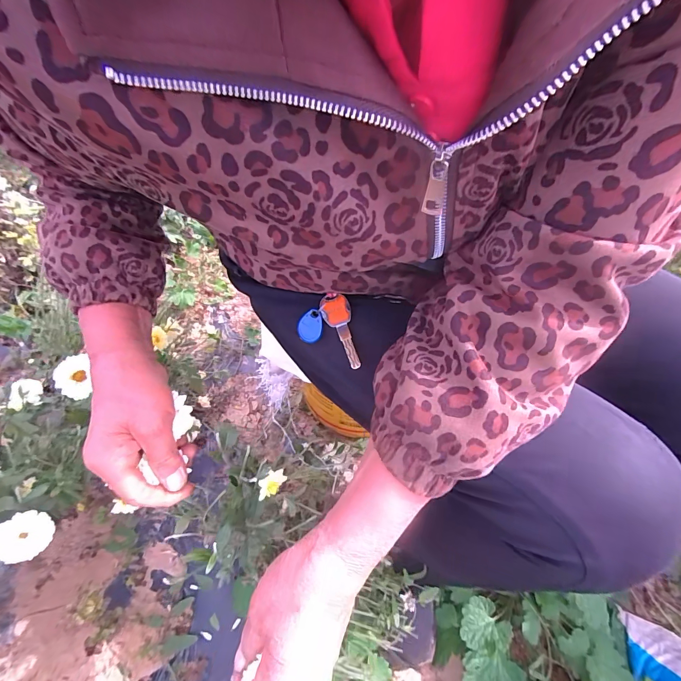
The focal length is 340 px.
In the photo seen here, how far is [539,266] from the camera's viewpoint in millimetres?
195

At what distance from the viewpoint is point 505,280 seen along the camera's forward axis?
206mm

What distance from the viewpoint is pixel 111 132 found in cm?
15.7

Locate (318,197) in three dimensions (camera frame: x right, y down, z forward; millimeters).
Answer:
(-12, -77, 185)

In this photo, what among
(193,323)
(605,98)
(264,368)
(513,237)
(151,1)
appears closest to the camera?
(151,1)

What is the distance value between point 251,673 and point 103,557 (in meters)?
0.56

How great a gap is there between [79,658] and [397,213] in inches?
31.09

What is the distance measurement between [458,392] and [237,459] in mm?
615

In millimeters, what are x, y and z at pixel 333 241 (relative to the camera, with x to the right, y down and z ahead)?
(-4, -61, 211)

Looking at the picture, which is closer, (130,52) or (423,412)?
(130,52)

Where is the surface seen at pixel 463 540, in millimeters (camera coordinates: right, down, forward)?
(110, 179, 307)

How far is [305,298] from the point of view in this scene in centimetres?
33.1

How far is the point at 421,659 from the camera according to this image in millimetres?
501

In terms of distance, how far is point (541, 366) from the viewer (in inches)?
8.02

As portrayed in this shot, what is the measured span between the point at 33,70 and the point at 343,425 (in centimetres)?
65.1

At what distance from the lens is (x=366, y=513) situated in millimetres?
227

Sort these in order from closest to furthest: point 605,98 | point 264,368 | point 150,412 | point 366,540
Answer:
1. point 605,98
2. point 366,540
3. point 150,412
4. point 264,368

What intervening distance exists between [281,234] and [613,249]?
0.588 feet

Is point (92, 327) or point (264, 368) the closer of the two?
point (92, 327)

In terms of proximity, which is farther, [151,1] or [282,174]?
[282,174]

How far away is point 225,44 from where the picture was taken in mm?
131

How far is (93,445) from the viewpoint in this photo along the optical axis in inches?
10.46

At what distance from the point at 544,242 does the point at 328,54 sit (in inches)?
5.44
